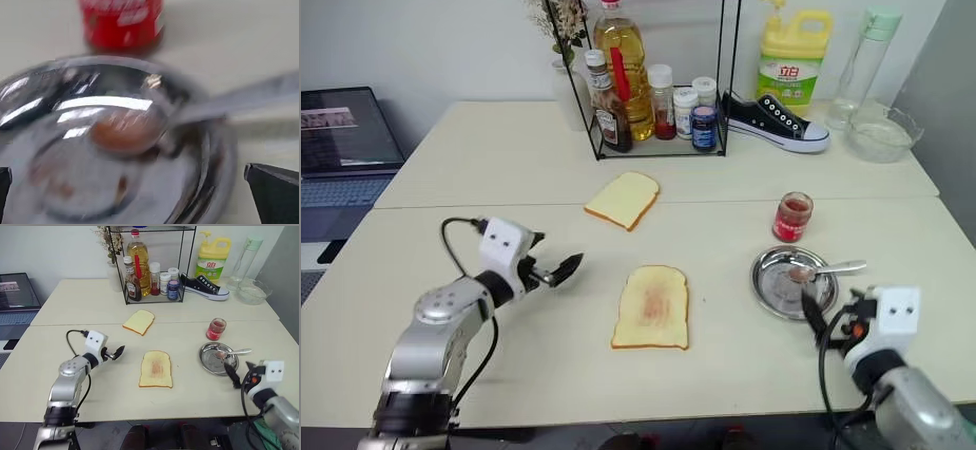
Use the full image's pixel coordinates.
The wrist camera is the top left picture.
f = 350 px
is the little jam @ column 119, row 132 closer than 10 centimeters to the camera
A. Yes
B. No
B
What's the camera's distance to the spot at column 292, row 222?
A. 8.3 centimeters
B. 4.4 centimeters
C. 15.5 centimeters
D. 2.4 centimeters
A
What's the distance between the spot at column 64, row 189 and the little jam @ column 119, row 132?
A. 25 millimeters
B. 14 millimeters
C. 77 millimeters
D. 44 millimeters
D
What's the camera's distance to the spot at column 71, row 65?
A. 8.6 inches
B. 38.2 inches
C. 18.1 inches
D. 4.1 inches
A
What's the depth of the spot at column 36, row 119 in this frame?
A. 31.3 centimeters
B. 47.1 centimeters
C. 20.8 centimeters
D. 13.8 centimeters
C
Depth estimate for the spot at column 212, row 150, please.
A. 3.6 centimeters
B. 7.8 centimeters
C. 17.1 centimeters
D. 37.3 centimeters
C
